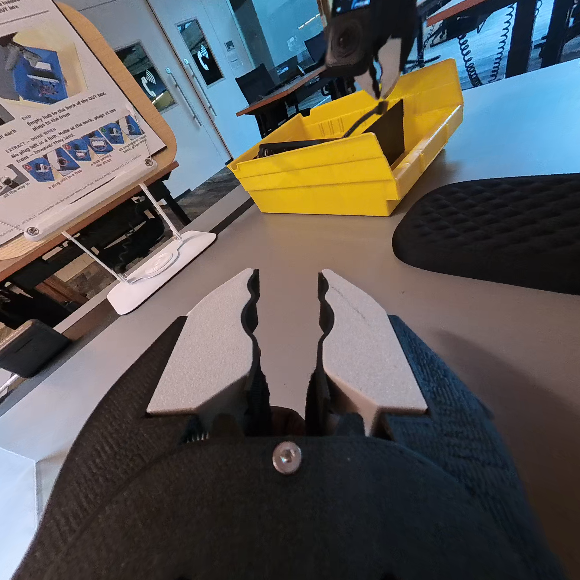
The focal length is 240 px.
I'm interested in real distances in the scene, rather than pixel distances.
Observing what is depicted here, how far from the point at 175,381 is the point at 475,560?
0.07 m

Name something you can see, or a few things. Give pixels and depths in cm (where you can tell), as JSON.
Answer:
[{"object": "instruction board", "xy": [62, 125], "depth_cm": 35.1}, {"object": "cable", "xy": [361, 120]}, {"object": "white stand", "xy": [156, 266], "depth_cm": 47.7}, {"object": "black quilted mat", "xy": [495, 226], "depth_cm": 20.1}, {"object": "yellow bin", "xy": [323, 178], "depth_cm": 30.9}, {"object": "grey table", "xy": [314, 251], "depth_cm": 31.8}]

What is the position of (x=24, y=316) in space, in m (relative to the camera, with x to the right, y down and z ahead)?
(-1.655, 0.167, 1.518)

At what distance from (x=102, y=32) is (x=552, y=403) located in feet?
17.84

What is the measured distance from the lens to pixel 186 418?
0.06 m

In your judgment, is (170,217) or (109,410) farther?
(170,217)

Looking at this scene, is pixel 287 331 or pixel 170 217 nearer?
pixel 287 331

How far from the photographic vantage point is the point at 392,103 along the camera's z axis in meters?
0.37

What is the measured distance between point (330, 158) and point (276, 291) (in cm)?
16.5

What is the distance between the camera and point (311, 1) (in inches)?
168.02

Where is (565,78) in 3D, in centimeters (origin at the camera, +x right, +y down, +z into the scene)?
(41.6, -31.9, 36.7)

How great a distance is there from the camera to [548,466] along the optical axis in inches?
4.49

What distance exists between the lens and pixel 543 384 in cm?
13.5

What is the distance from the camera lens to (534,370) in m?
0.14

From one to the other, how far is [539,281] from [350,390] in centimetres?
18.9

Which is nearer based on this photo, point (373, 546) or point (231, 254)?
point (373, 546)

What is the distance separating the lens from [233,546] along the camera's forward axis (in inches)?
1.53

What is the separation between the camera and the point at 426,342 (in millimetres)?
177
